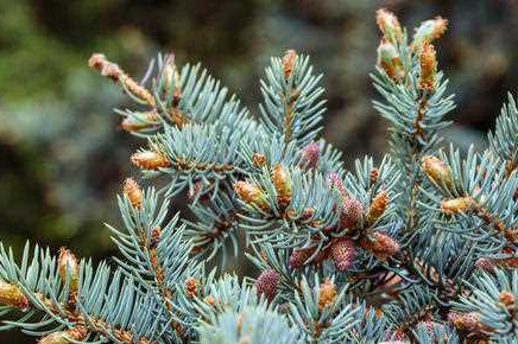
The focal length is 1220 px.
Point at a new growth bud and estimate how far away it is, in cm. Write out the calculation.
Position in the image: (428, 68)
Edges: (427, 91), (428, 43)
Size in the image = √((428 - 427)² + (91 - 43)²) = 48 px
True size ≈ 2.6 cm
Depth = focal length · true size / size in the image = 1220 · 2.6 / 48 = 66.1 cm
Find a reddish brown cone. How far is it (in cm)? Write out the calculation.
Position in the image: (342, 253)
Edges: (341, 271), (343, 237)
Size in the image = √((343 - 341)² + (271 - 237)²) = 34 px
True size ≈ 1.7 cm
Depth = focal length · true size / size in the image = 1220 · 1.7 / 34 = 61.0 cm
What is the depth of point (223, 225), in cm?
73.3
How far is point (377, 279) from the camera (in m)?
0.689
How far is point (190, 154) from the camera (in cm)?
68.0
